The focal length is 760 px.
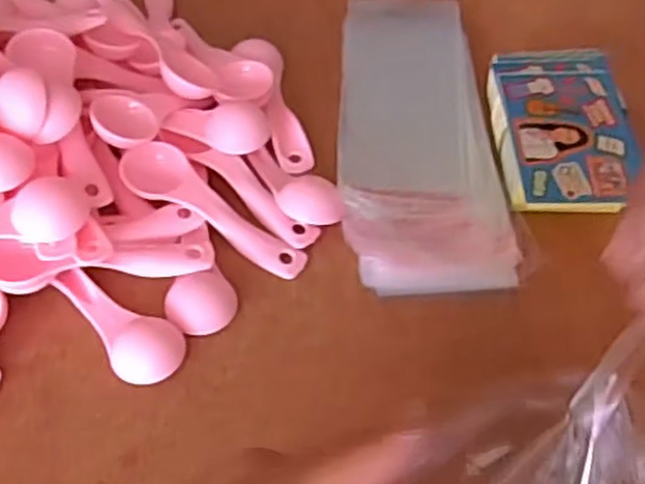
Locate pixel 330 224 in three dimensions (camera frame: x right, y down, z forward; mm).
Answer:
(4, -9, 427)

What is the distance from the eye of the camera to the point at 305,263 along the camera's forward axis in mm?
416

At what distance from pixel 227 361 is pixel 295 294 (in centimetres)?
5.4

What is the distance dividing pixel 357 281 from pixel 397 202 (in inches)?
2.16

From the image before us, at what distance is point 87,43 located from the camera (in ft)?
1.554

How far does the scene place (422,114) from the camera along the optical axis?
19.02 inches

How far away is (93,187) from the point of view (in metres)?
0.409

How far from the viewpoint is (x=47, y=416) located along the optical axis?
14.08 inches

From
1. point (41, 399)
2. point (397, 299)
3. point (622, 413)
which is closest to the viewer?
point (622, 413)

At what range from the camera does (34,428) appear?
1.159 feet

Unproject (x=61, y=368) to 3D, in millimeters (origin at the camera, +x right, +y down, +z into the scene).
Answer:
(-132, 64, 373)

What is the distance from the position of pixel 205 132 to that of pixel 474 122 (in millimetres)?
164

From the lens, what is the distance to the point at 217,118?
1.488 ft

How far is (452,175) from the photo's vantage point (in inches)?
17.82

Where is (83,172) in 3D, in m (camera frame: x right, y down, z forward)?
(-0.131, -0.038, 0.415)

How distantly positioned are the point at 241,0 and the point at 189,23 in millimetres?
50

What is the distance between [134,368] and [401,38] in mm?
285

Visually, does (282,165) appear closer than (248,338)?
No

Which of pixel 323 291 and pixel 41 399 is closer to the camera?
pixel 41 399

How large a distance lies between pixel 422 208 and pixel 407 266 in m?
0.040

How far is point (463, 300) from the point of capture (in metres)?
0.398

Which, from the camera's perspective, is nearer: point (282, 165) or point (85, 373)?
point (85, 373)

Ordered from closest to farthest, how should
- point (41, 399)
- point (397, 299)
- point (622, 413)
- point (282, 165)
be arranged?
point (622, 413) → point (41, 399) → point (397, 299) → point (282, 165)
